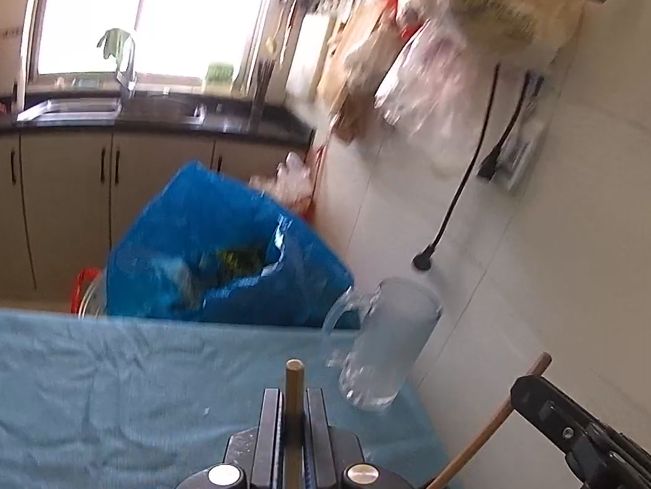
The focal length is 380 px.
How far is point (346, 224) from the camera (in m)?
1.001
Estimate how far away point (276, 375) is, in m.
0.474
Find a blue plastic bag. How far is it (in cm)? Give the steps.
Position in the image: (158, 274)
Opposite edges: (123, 237), (331, 251)
Apparent size = √((331 - 123)² + (251 - 237)²) = 208 px
True size ≈ 39.6 cm
Distance = focal length × true size / apparent size = 380 × 39.6 / 208 = 72.3 cm
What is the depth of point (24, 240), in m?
1.232
